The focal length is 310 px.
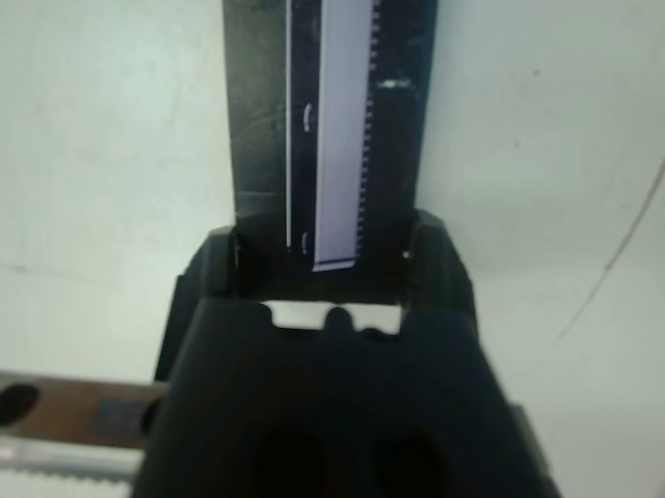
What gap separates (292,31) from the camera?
8.1cm

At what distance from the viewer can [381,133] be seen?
89 mm

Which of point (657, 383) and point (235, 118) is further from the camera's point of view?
point (657, 383)

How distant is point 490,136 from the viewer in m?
0.109

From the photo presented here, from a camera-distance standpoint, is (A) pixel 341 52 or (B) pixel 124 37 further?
(B) pixel 124 37

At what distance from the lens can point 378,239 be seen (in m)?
0.099

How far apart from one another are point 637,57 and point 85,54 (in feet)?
0.639

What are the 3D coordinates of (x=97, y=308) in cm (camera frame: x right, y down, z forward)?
(-10.5, 2.8, 14.7)

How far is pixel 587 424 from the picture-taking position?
0.146m

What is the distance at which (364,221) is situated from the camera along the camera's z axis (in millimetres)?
97

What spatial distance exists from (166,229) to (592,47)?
0.169 meters

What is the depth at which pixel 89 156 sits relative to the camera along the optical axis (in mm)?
124

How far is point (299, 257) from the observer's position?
0.101 meters

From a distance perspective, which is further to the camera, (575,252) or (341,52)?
(575,252)

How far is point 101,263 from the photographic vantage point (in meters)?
0.139

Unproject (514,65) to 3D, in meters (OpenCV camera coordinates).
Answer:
(0.067, -0.062, 0.102)

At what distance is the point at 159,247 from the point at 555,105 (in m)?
0.161

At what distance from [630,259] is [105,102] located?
0.213 meters

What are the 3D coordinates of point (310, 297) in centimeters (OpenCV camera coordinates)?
(-0.1, 1.6, 10.4)

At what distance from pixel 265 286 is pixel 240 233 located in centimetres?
2.0

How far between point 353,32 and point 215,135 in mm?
61
